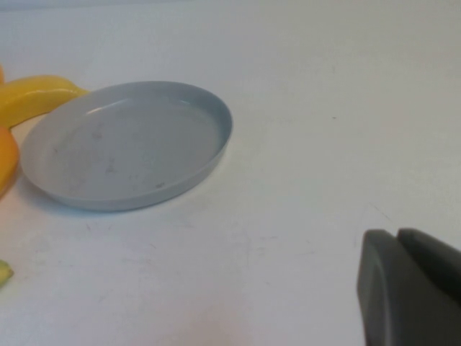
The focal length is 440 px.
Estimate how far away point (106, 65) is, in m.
0.578
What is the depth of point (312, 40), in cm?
60.5
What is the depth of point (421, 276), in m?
0.090
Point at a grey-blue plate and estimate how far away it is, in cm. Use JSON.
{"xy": [130, 144], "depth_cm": 42.2}
